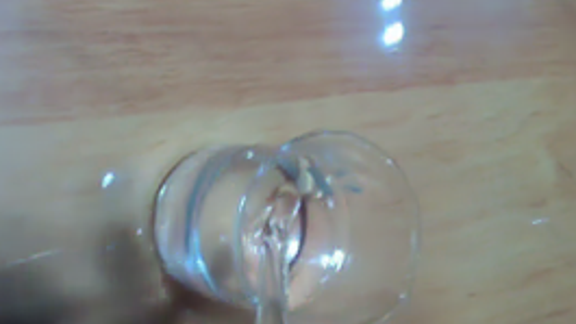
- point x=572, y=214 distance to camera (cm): 49.3
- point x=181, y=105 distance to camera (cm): 40.2
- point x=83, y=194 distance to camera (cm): 38.4
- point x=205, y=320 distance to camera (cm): 40.9
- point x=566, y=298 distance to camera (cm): 49.3
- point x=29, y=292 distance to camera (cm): 37.5
